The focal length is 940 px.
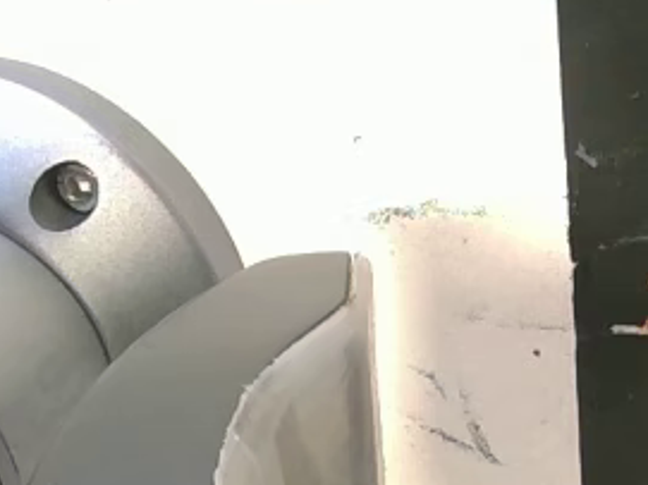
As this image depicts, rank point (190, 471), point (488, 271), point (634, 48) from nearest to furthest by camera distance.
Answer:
point (190, 471) → point (634, 48) → point (488, 271)

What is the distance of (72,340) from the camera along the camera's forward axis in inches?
6.84

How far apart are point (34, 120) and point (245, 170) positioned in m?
0.039

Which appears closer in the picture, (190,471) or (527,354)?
(190,471)

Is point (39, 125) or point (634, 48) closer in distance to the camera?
point (634, 48)

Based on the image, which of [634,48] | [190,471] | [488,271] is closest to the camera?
[190,471]

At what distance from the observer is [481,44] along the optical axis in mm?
155

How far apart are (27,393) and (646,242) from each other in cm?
11.0

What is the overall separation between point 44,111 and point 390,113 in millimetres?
64

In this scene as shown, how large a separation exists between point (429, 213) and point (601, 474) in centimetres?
6.5

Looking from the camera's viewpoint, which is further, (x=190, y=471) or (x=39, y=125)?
(x=39, y=125)

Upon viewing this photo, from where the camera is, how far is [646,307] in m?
0.165

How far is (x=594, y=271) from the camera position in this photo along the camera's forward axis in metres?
0.165

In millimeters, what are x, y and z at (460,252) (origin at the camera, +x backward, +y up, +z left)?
(-172, -2, -25)

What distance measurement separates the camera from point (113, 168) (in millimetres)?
175

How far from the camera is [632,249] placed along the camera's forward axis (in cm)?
16.1

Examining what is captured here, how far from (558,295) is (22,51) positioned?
0.111 metres

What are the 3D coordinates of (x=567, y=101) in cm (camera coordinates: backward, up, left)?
(-15.4, 2.3, -4.0)

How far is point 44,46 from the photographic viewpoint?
0.182m

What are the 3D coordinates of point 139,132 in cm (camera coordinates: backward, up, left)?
(-18.0, 2.0, 3.4)

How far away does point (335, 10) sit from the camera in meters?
0.161

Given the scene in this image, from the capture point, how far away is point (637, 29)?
0.479ft

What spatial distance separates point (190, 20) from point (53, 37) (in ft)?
0.094
